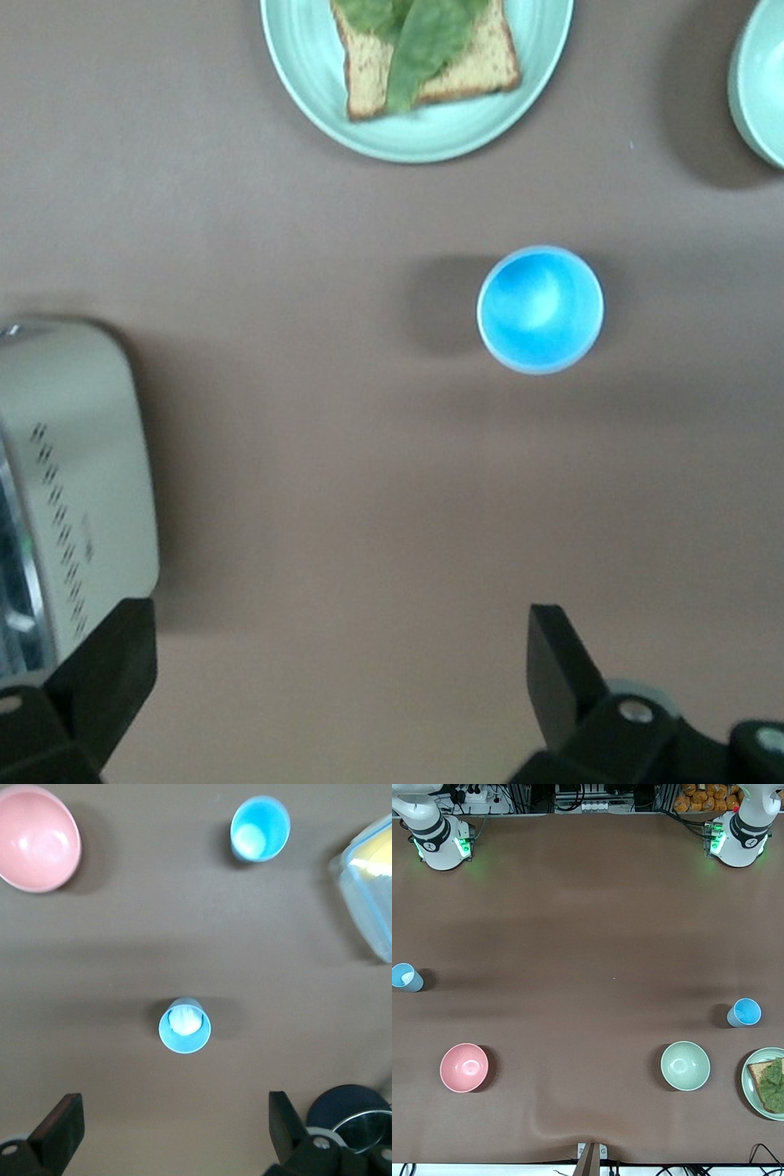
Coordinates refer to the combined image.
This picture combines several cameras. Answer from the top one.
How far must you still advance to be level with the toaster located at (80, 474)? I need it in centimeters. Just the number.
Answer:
23.9
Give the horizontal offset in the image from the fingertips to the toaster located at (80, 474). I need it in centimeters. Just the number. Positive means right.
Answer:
-18.3
